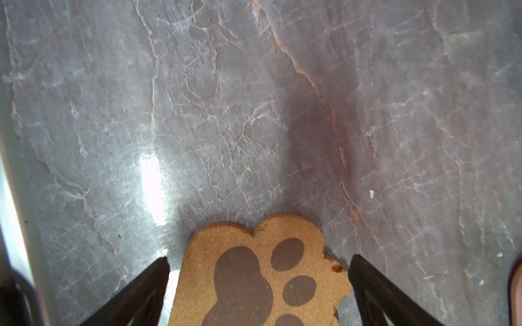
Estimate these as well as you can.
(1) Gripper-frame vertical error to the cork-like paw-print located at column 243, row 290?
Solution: Move 3.9 cm down.
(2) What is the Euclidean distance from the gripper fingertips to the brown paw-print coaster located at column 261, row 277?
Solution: About 3.8 cm straight-line.
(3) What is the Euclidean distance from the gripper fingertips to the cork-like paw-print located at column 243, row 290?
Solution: About 4.2 cm straight-line.
